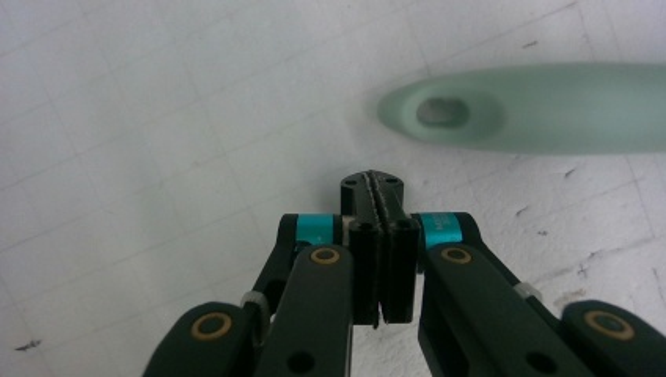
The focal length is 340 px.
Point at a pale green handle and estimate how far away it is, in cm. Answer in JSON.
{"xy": [563, 107], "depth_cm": 10.4}
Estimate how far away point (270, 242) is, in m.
0.11
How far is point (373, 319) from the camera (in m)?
0.07
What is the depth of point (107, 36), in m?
0.11
